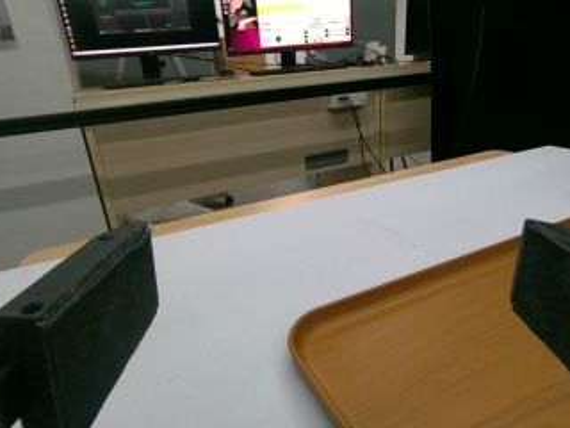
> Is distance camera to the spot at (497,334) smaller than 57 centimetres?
Yes.
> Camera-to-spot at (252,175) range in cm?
154 centimetres.
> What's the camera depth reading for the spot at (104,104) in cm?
121 centimetres.
